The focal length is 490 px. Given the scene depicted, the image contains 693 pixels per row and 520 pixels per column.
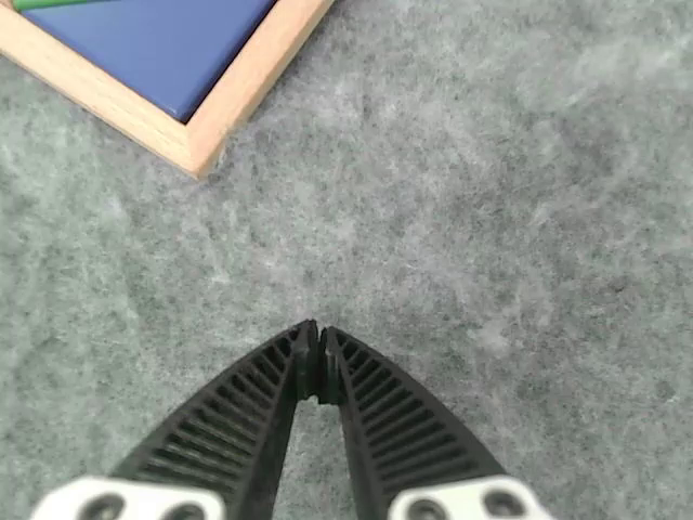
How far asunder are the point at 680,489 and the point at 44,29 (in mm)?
219

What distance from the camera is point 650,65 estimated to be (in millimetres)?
154

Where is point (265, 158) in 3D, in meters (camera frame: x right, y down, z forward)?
(-0.022, -0.027, 0.139)

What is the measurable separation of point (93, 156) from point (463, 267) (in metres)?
0.108

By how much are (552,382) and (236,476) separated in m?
0.098

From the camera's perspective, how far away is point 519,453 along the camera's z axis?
140 mm

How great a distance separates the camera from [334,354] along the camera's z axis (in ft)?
0.379

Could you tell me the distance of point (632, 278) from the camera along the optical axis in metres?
0.148

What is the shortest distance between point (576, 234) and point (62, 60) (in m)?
0.149

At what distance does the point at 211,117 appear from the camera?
0.130 metres

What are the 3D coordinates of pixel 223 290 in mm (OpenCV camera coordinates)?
(-33, 10, 135)

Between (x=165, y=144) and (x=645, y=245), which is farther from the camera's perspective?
(x=645, y=245)

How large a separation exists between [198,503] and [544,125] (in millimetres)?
135

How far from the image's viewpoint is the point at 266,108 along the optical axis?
0.140 m

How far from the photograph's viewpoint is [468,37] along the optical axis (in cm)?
14.8

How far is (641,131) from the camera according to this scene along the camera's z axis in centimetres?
15.2

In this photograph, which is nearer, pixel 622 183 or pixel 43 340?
pixel 43 340

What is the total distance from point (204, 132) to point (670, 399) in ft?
0.506

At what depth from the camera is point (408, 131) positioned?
14.4 centimetres

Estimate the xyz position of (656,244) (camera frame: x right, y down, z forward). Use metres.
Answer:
(0.095, -0.003, 0.149)
